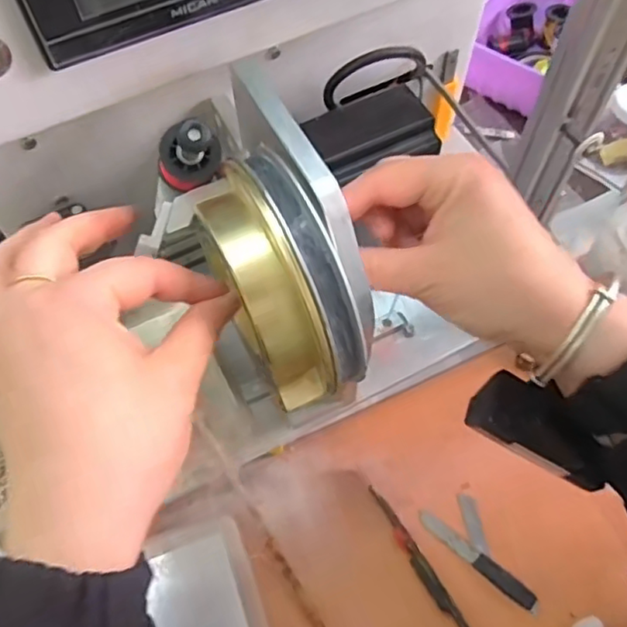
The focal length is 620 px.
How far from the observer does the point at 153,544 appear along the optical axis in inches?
15.06

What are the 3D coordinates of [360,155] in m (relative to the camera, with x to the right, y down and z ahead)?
(0.030, -0.104, 0.399)

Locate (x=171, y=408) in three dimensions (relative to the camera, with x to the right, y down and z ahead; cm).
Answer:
(-5.3, 3.5, 23.2)

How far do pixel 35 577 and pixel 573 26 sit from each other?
32.8 centimetres

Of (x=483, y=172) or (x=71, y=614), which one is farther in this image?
(x=483, y=172)

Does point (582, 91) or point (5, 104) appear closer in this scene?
point (5, 104)

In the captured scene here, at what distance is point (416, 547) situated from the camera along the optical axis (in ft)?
1.229

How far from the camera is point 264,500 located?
1.321 feet

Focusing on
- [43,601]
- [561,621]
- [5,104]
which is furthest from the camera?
[561,621]

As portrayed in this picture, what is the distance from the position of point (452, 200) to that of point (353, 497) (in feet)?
0.687

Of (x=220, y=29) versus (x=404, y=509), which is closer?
(x=220, y=29)

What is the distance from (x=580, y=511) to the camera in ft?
1.289

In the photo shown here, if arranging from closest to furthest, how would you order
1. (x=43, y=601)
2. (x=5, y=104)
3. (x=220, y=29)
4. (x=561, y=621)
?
1. (x=43, y=601)
2. (x=5, y=104)
3. (x=220, y=29)
4. (x=561, y=621)

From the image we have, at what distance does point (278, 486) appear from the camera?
1.334 feet

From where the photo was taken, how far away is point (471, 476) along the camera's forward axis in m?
0.403

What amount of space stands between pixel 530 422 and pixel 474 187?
11.8cm

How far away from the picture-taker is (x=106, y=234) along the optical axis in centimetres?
27.8

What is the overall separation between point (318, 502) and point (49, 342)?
23.6cm

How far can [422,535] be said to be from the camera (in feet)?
1.261

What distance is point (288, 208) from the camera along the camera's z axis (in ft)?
0.820

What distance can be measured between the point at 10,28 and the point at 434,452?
1.101 feet

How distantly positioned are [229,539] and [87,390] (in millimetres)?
206

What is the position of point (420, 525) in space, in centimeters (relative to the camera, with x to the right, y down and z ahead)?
(6.6, 13.1, 38.8)
